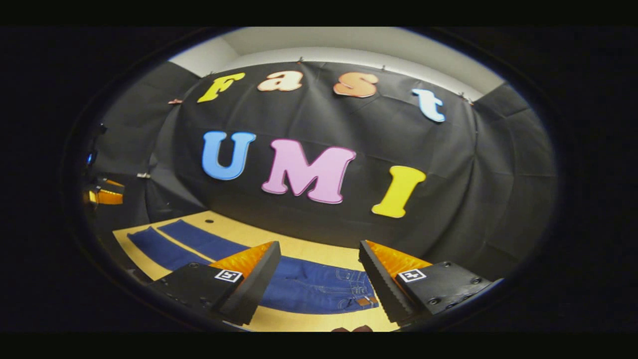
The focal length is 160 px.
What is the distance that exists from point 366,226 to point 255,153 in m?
0.591

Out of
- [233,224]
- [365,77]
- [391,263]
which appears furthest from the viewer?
[233,224]

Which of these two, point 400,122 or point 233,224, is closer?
point 400,122

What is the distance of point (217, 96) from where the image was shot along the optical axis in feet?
1.879

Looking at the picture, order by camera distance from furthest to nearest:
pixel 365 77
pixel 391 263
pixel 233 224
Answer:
pixel 233 224 → pixel 365 77 → pixel 391 263

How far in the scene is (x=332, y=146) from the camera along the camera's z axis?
0.592 metres

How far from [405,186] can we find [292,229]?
0.543 meters

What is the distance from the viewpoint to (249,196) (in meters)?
0.662

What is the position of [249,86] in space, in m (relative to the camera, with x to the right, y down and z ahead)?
(-0.336, -0.525, 0.567)

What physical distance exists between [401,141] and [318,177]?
1.248 feet

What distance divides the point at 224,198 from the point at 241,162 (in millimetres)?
234

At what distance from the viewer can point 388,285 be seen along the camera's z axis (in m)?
0.065

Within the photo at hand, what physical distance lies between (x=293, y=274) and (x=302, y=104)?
27.97 inches

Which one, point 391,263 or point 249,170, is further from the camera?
point 249,170

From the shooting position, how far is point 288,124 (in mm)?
586

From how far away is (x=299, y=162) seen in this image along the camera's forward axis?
608 mm

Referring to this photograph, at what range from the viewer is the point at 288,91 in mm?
562

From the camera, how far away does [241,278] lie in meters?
0.066

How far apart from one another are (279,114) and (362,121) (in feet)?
1.096

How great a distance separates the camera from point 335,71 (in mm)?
536

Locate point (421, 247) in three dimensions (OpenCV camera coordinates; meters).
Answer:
(0.547, 0.390, 0.668)

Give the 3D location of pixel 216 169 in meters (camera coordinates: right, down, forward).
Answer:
(-0.484, -0.072, 0.630)

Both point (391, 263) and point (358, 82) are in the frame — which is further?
point (358, 82)
